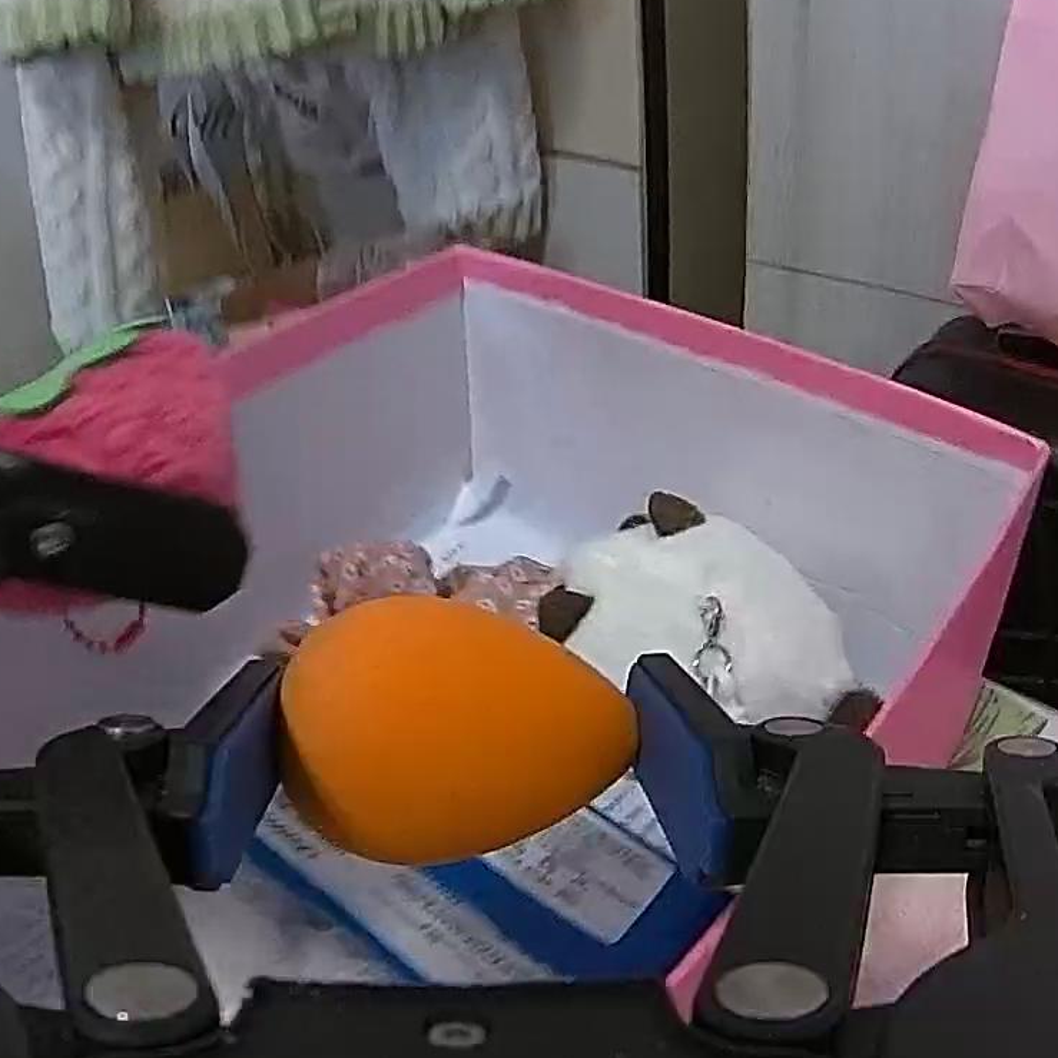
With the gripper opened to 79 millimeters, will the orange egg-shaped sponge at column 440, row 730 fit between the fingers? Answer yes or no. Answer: Yes
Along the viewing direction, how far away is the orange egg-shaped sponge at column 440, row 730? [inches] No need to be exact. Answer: 5 inches
